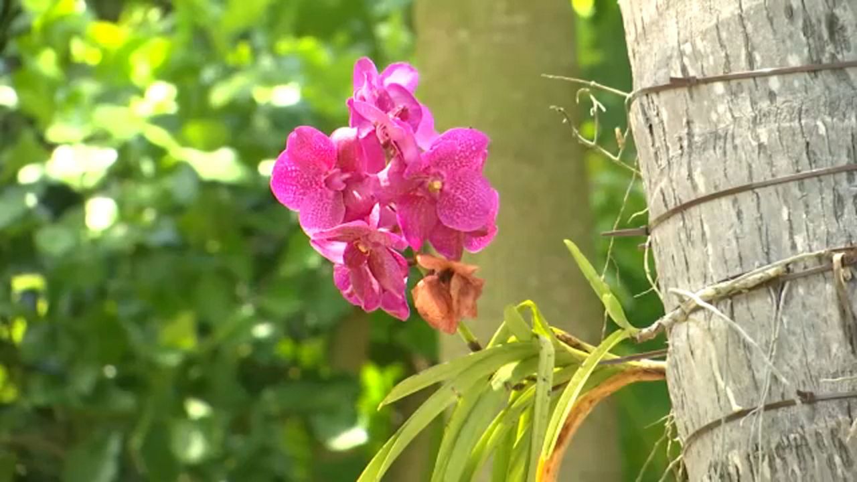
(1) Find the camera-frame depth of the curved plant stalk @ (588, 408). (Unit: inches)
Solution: 45.7 inches
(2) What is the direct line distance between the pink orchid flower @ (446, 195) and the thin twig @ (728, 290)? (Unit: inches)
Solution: 7.0 inches
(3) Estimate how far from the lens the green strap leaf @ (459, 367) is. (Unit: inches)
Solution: 44.2 inches
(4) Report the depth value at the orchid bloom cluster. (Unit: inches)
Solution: 42.7 inches
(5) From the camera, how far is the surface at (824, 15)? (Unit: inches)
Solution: 40.0 inches
